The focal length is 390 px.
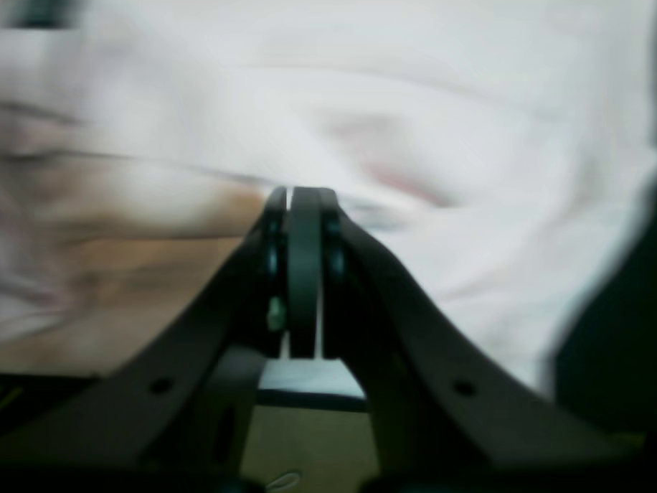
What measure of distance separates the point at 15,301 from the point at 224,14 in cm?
15.8

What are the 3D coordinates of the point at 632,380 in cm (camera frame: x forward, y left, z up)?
(21.3, -16.0, -7.1)

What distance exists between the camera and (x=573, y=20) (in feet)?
0.554

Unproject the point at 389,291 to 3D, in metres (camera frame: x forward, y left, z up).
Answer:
(0.077, -0.012, -0.009)

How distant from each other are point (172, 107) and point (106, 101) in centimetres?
2.7

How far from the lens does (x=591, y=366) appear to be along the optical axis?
20.9cm

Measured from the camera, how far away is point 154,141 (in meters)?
0.162

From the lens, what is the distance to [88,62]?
15.5cm

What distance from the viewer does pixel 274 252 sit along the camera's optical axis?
93 millimetres

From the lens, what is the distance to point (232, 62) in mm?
161

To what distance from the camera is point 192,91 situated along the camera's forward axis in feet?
0.528

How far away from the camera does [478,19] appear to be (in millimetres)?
166

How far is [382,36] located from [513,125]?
0.069 m

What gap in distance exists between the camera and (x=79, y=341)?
0.178m

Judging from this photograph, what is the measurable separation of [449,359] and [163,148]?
0.146m

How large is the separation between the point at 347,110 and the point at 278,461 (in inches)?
44.02

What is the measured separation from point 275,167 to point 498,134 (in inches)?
3.90

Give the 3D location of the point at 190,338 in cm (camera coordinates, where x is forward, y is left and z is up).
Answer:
(6.7, 2.4, -1.6)
